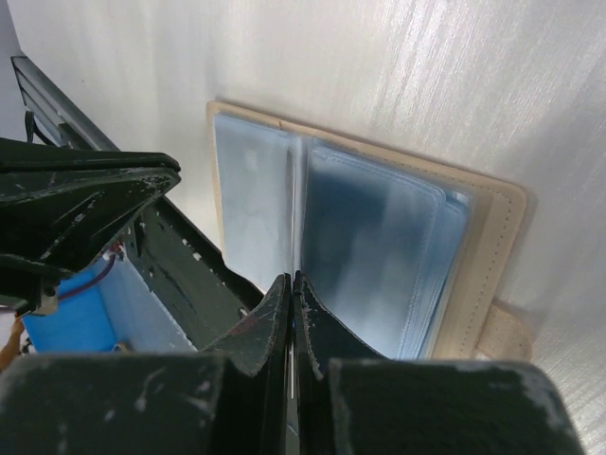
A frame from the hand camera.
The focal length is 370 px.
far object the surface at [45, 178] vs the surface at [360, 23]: The surface at [45, 178].
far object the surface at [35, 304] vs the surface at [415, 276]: The surface at [35, 304].
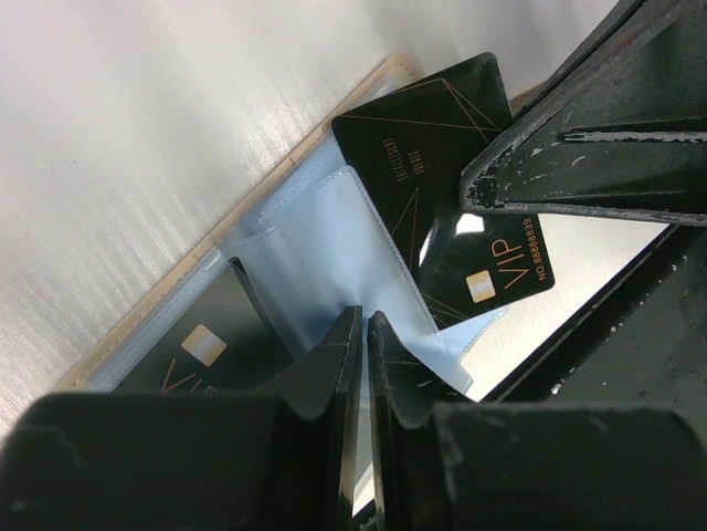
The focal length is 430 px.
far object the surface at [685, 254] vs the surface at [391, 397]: The surface at [685, 254].
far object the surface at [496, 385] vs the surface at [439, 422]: The surface at [496, 385].
